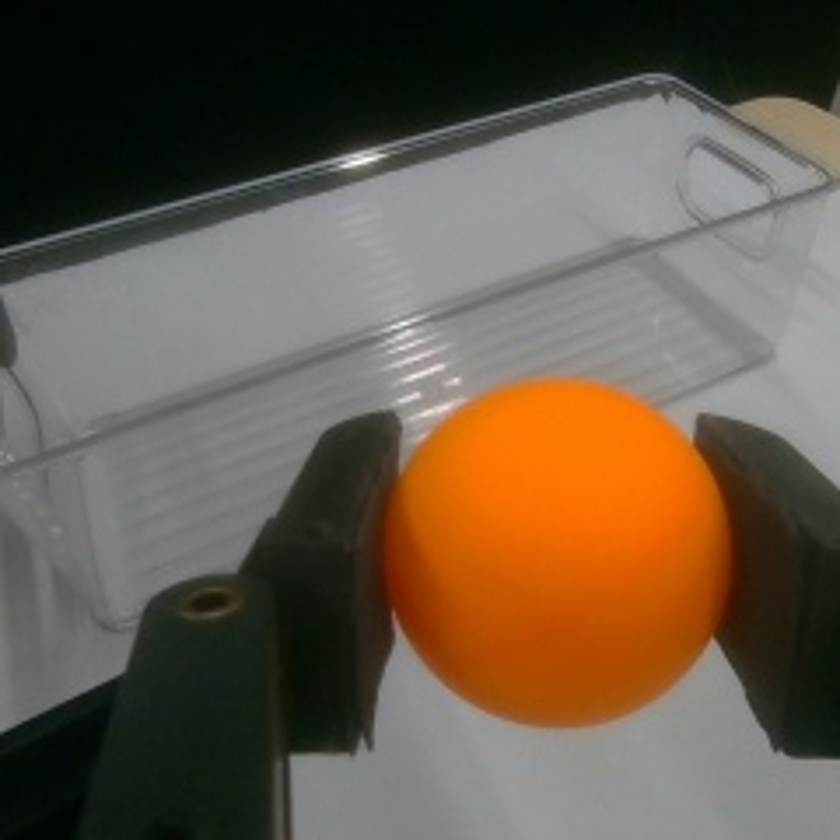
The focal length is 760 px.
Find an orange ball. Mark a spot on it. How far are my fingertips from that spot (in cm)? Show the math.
Where the fingertips would meet: at (534, 464), depth ≈ 11.2 cm
Orange ball: at (554, 526), depth ≈ 7.1 cm
Ahead = object depth − fingertip depth = 7.1 − 11.2 = -4.1 cm
Right of the fingertips ≈ -0.1 cm
Down from the fingertips ≈ 0.3 cm
Distance = √(ahead² + right² + down²) = √((-4.1)² + (-0.1)² + 0.3²) = 4.1 cm
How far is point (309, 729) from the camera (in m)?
0.07
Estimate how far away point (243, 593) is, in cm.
6.7
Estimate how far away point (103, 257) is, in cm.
24.3
